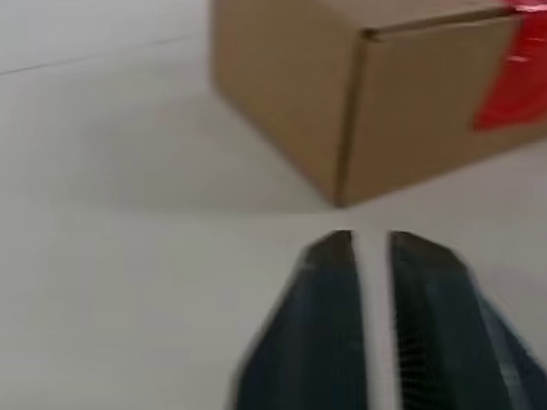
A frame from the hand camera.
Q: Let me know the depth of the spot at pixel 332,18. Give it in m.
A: It's roughly 0.173 meters from the lens.
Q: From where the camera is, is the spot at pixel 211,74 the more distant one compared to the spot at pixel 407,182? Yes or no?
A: Yes
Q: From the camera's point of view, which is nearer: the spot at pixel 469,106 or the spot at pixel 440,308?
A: That would be the spot at pixel 440,308.
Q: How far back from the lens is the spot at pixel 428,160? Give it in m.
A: 0.210 meters, roughly.
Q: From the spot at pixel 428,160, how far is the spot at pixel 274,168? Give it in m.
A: 0.058 meters
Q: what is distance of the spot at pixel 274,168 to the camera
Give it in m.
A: Maybe 0.226 meters.
